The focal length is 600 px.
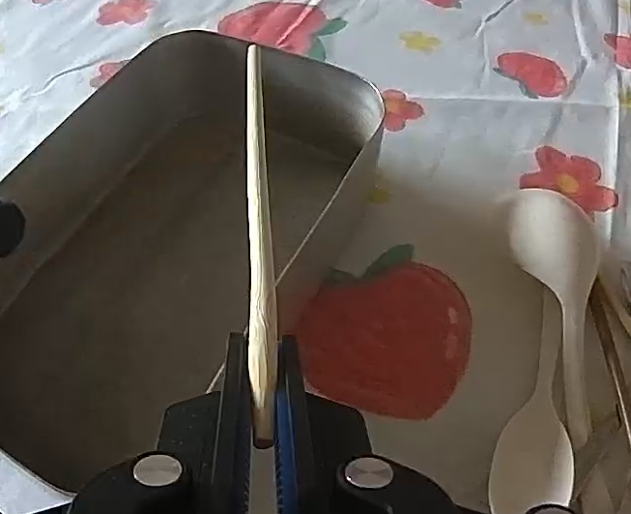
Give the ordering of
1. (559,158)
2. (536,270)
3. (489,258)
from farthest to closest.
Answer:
(559,158) > (489,258) > (536,270)

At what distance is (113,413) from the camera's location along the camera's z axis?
0.217m

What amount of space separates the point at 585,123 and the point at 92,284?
0.958ft

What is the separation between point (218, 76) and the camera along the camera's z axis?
11.54 inches

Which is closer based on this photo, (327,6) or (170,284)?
(170,284)

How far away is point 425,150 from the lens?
1.021 feet

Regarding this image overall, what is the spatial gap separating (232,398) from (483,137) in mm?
260

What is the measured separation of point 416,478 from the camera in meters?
0.082

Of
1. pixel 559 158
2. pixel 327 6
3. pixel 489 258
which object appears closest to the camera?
pixel 489 258

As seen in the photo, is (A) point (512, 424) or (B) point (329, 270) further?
(B) point (329, 270)

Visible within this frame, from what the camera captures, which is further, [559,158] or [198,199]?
[559,158]

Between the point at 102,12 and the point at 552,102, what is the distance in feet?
1.043

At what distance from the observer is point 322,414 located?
0.100 m

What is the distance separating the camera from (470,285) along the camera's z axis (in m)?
0.261

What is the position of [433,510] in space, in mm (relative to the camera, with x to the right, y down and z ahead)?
(17, 35, 76)

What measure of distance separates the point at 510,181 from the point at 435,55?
0.113 metres

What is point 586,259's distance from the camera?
23.4 centimetres

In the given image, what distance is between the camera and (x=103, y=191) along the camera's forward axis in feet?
0.909

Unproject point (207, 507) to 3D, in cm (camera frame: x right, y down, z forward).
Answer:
(-1.5, 3.6, 7.8)

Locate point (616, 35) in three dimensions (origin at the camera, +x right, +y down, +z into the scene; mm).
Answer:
(239, -166, 400)

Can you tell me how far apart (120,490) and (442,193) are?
9.61 inches

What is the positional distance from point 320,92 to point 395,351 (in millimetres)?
124

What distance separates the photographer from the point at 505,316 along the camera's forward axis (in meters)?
0.252
